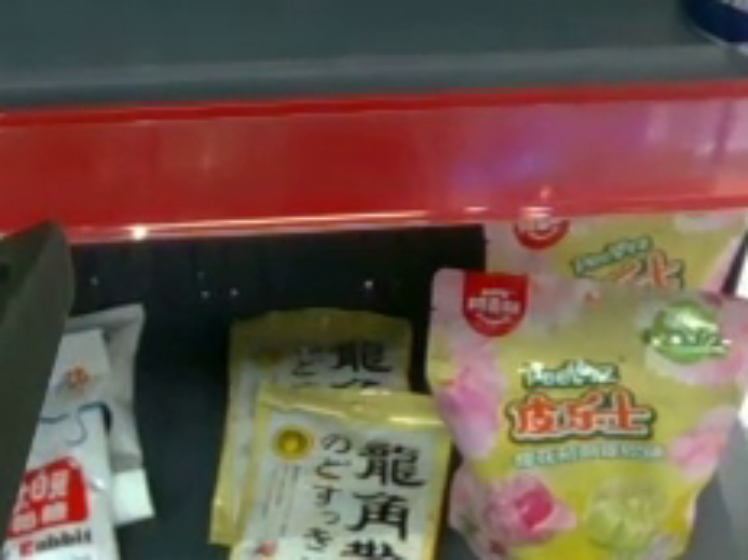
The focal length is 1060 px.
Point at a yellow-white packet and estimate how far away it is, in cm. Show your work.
Position in the image: (335, 558)
Endpoints: (247, 513), (434, 536)
Apparent size = √((434 - 247)² + (536 - 513)²) = 188 px
Physical size ≈ 12.3 cm
Depth = focal length × physical size / apparent size = 1060 × 12.3 / 188 = 69.4 cm
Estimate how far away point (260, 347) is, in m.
0.80
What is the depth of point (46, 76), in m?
0.32
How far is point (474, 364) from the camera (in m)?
0.60
